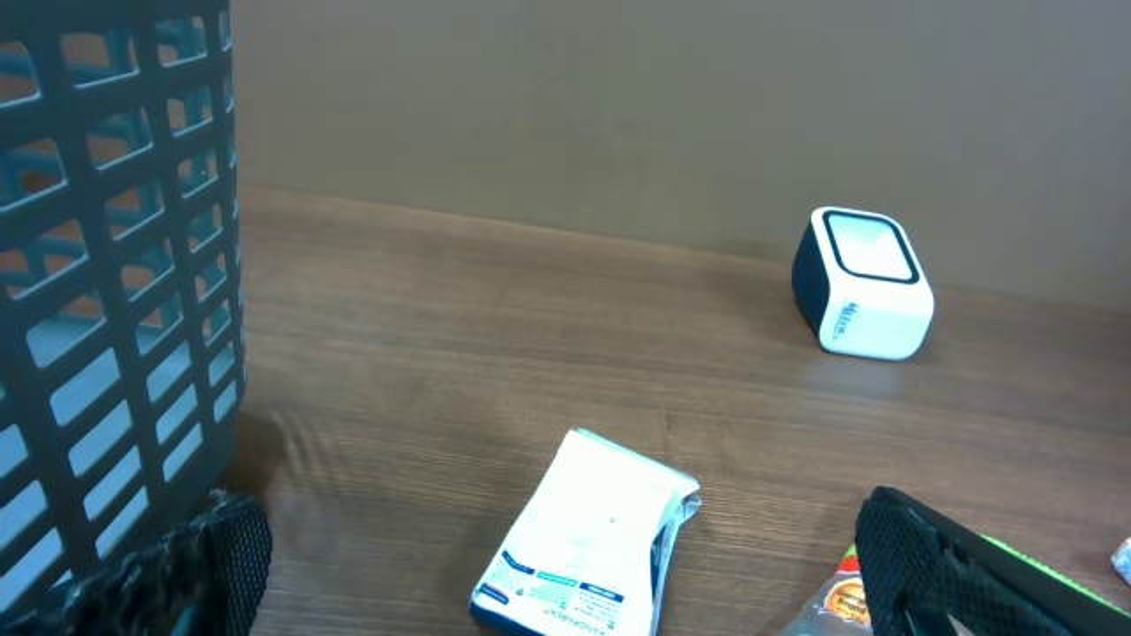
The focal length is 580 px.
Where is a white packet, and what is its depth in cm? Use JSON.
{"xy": [575, 575], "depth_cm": 25.2}
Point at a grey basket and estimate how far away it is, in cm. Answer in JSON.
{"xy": [124, 377], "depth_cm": 19.3}
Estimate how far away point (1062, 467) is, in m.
0.393
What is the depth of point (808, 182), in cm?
58.0
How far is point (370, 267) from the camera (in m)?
0.506
